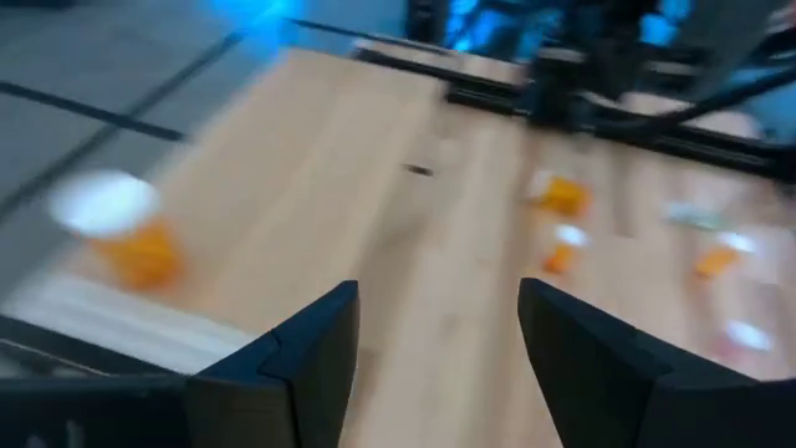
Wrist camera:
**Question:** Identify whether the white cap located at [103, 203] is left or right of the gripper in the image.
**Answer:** Left

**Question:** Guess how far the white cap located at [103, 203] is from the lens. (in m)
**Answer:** 0.228m

